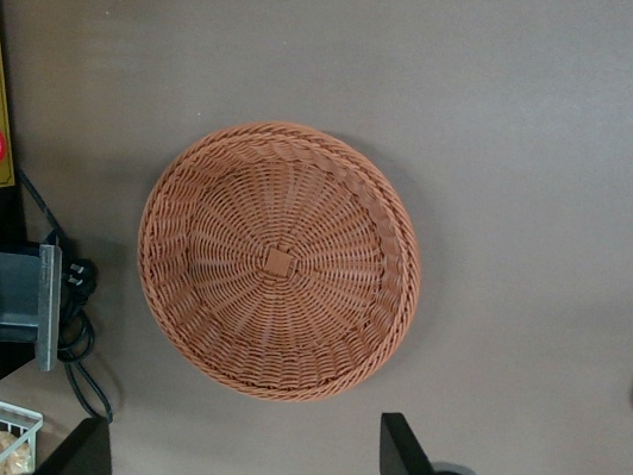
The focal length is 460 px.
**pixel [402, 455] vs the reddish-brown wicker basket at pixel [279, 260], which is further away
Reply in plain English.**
Of pixel [402, 455] and the reddish-brown wicker basket at pixel [279, 260], the more distant from the viewpoint is the reddish-brown wicker basket at pixel [279, 260].

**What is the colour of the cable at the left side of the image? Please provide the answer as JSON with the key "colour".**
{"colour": "black"}

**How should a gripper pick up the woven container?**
It should grasp the woven rim gently and lift the container while keeping it level.

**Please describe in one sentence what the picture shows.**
The picture shows an empty, round, reddish-brown woven basket on a plain grey surface, with a black cable and a metal bracket to the left and dark gripper fingers at the bottom edge.

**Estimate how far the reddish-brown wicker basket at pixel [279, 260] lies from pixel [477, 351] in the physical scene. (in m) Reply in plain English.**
The 3D distance between pixel [477, 351] and the reddish-brown wicker basket at pixel [279, 260] comes to 0.242 metres.

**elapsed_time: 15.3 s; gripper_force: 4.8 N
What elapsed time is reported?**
The reported elapsed time is 15.3 s.

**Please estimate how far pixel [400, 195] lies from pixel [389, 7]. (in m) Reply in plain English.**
The distance of pixel [400, 195] from pixel [389, 7] is about 0.177 metres.

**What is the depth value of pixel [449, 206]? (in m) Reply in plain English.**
The picture puts pixel [449, 206] at a depth of 0.474 metres.

